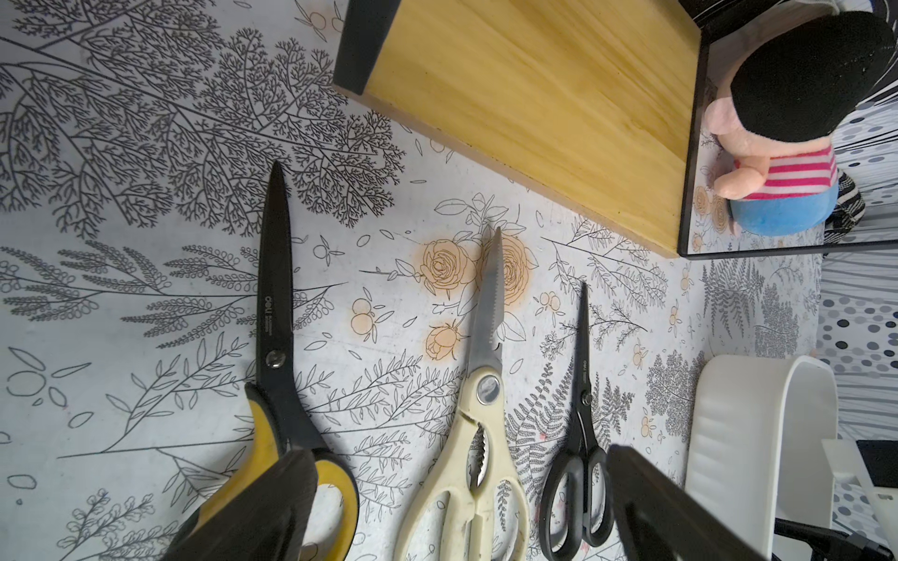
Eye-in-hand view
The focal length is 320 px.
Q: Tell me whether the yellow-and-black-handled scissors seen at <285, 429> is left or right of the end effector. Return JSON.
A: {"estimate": "left"}
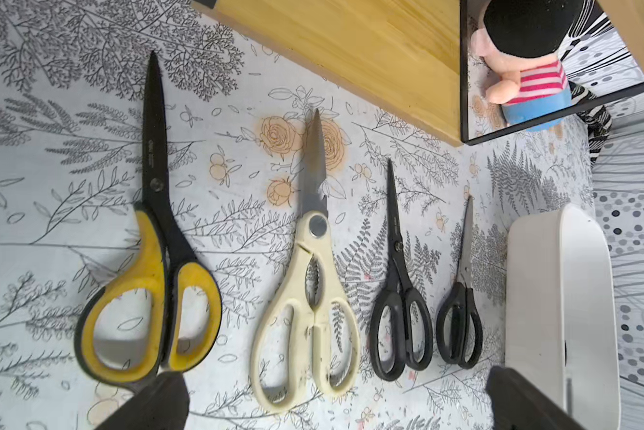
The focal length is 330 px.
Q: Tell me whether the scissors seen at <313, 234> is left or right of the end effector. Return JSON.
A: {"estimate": "left"}
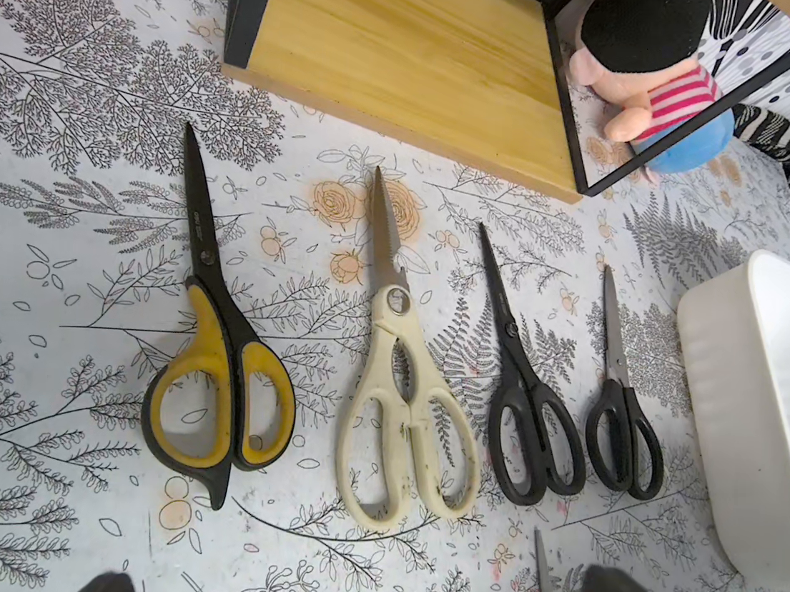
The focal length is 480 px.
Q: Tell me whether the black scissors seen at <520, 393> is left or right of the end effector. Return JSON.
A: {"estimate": "right"}
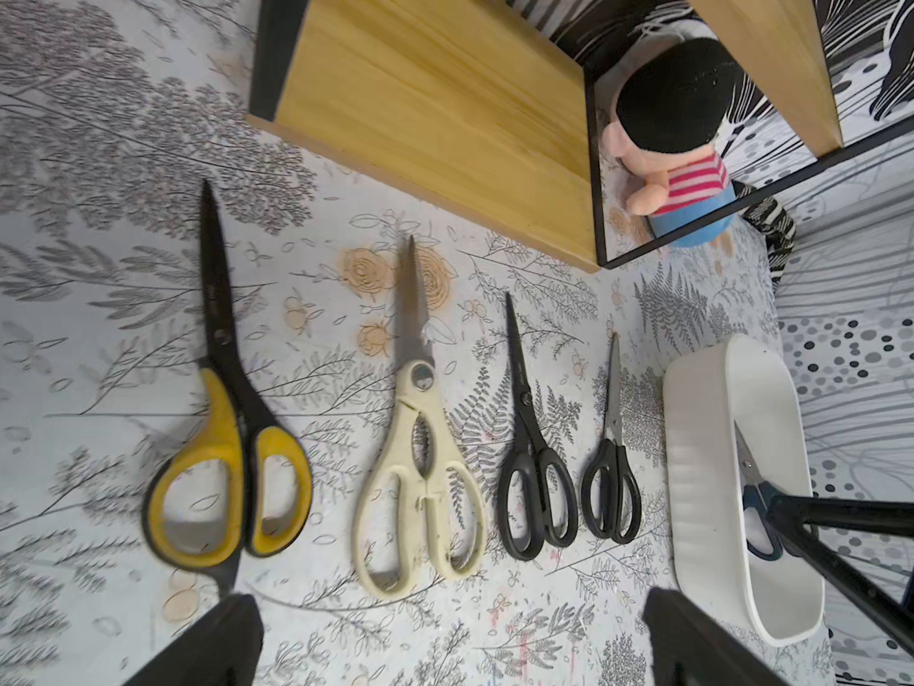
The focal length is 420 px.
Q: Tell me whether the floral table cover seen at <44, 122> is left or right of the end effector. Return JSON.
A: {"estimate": "left"}
